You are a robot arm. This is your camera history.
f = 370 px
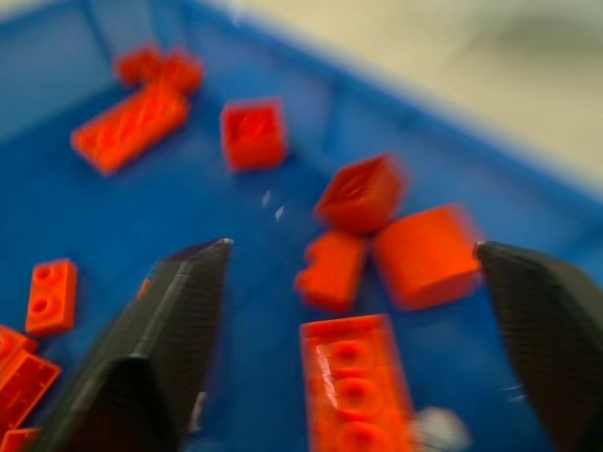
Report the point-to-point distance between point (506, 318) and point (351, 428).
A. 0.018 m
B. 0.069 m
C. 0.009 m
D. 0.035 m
B. 0.069 m
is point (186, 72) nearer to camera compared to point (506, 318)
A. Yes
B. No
B. No
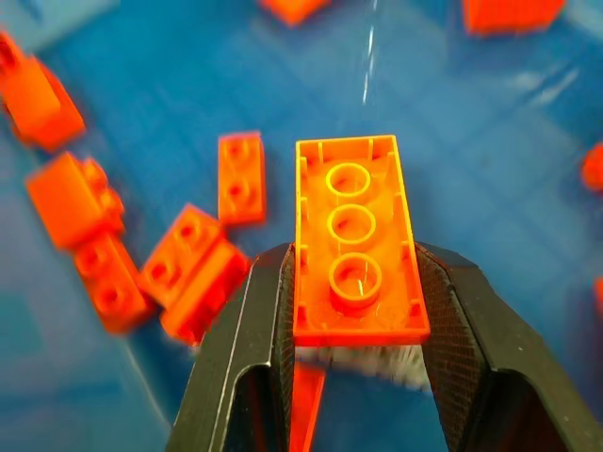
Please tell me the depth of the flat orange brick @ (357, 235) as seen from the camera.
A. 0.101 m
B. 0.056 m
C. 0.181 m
A. 0.101 m
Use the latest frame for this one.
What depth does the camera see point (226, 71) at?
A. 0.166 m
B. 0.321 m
A. 0.166 m
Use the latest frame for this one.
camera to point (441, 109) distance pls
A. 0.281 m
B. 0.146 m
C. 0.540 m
B. 0.146 m
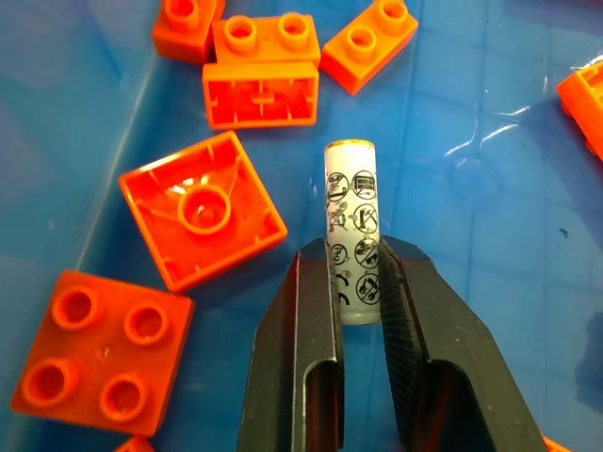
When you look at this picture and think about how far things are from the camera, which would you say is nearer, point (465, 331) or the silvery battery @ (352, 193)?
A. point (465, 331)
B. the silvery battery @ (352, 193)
A. point (465, 331)
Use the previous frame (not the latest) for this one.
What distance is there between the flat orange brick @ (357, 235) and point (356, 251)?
0.006 m
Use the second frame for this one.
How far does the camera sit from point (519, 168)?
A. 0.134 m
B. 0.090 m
A. 0.134 m
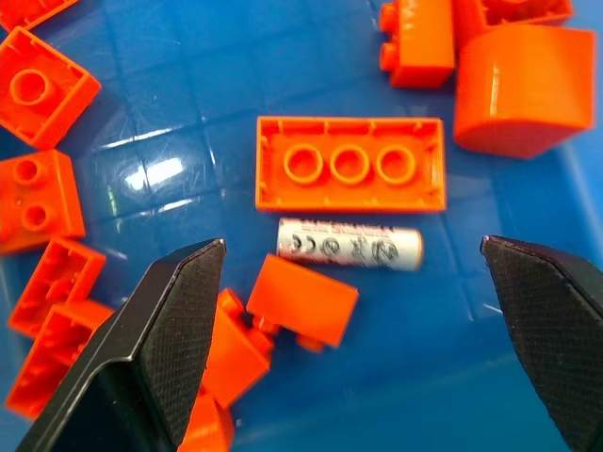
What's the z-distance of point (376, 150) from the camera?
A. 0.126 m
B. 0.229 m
A. 0.126 m
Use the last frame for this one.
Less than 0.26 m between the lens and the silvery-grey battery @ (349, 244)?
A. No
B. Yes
B. Yes
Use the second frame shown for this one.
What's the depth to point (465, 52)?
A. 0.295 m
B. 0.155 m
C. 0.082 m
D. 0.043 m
B. 0.155 m
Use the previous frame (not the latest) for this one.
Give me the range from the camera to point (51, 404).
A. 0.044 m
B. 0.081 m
B. 0.081 m
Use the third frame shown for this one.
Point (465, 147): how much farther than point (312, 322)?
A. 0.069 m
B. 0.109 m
A. 0.069 m
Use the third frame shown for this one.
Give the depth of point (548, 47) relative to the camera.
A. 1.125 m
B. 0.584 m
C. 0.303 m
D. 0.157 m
D. 0.157 m
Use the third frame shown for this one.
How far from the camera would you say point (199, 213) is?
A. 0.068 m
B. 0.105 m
B. 0.105 m
